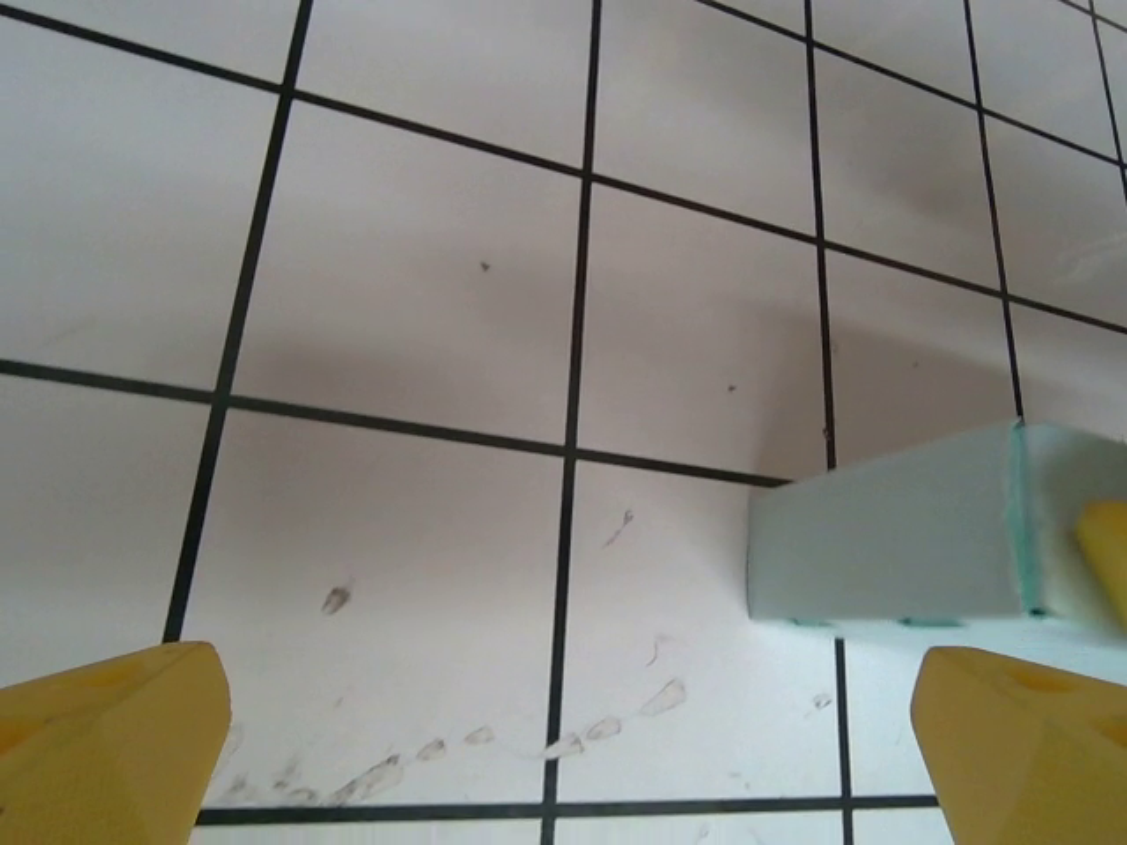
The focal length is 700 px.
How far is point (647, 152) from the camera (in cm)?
25.6
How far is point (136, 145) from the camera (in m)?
0.193
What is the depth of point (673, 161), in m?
0.259
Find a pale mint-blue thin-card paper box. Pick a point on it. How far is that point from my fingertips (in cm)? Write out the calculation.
Where the fingertips would meet: at (570, 680), depth ≈ 9.4 cm
Pale mint-blue thin-card paper box: at (937, 536), depth ≈ 15.6 cm
Ahead = object depth − fingertip depth = 15.6 − 9.4 = 6.2 cm
Right of the fingertips ≈ 8.4 cm
Down from the fingertips ≈ -1.0 cm
Distance = √(ahead² + right² + down²) = √(6.2² + 8.4² + (-1.0)²) = 10.5 cm
